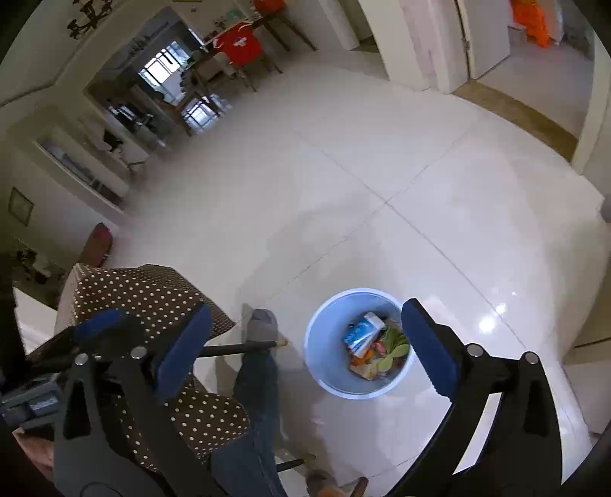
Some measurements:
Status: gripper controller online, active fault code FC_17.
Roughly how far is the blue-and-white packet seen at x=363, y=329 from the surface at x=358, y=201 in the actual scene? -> about 57.0 cm
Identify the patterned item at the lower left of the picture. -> It is a dark brown cloth with pale polka dots.
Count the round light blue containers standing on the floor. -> There is one round light blue container on the floor.
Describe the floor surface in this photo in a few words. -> Shiny, pale floor tiles.
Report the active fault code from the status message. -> The active fault code is FC_17.
